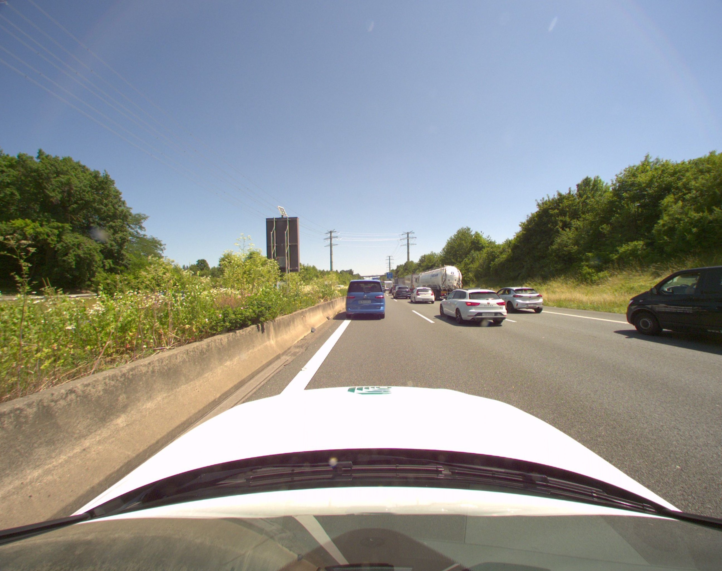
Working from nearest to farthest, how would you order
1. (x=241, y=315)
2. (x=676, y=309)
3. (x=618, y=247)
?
(x=241, y=315) → (x=676, y=309) → (x=618, y=247)

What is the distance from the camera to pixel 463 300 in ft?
35.4

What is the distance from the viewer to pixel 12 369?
7.67ft

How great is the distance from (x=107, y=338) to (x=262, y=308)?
104 inches

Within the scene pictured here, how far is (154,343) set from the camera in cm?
342

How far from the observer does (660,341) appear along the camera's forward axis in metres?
7.03

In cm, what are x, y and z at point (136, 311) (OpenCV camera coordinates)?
(-287, 34, 339)

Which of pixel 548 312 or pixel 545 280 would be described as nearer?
pixel 548 312

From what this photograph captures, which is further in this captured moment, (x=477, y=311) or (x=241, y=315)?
(x=477, y=311)

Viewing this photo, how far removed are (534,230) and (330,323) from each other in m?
33.8

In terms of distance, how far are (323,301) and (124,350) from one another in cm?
987

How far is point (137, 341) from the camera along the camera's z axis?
3258 mm

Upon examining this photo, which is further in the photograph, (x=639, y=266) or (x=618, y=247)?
(x=618, y=247)

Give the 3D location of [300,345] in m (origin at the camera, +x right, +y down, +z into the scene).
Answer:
(-1.77, 1.64, 7.28)

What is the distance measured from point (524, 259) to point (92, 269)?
60.6 metres

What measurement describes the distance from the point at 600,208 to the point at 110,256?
66.4 metres

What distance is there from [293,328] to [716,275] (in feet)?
34.9

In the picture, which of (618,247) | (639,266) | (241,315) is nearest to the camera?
(241,315)

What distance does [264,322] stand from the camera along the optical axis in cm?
573

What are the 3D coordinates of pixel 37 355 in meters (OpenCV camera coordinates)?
(-2.75, 0.59, 2.26)

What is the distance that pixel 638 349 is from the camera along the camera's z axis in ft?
20.2

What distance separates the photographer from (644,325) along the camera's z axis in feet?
26.4

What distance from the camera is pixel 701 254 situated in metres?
17.5
